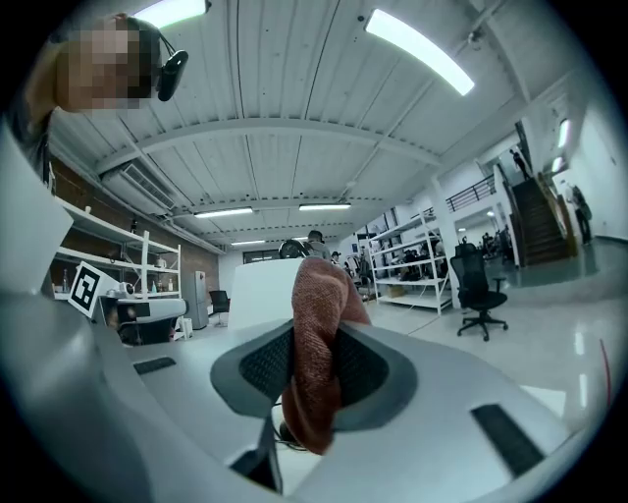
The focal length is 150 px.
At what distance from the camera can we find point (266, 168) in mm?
2281

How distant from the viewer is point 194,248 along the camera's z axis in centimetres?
418.1

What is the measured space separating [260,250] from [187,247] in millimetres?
2420

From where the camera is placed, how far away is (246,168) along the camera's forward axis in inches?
86.03

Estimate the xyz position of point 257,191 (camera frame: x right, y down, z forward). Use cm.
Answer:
(-119.9, -117.9, 286.5)

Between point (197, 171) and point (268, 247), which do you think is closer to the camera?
point (197, 171)

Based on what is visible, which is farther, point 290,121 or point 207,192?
point 207,192

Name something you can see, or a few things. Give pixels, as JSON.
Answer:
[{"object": "fabric", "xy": [319, 295]}]

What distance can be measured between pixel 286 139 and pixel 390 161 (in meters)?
1.898

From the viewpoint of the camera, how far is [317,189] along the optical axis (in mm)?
3148

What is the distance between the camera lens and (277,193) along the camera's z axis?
305.0cm

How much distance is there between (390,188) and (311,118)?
8.720ft

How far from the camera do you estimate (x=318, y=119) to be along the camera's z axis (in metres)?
1.516

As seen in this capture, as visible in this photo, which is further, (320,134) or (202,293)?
(202,293)

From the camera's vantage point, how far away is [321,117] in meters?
1.487

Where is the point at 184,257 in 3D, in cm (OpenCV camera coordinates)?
(-390.4, 30.5, 360.3)

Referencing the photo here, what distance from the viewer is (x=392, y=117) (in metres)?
1.463

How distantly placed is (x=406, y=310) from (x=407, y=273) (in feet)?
2.879
